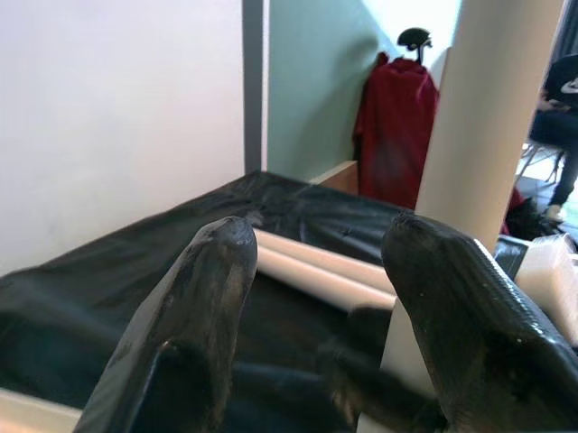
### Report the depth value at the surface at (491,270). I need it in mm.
Roughly 68 millimeters.

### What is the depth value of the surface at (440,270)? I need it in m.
Roughly 0.073 meters.

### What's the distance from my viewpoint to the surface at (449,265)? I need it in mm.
Roughly 72 millimeters.

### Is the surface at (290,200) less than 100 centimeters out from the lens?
Yes.

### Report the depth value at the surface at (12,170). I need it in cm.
Roughly 45.8 centimeters.

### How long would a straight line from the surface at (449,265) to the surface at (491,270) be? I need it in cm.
Roughly 0.7 centimeters.

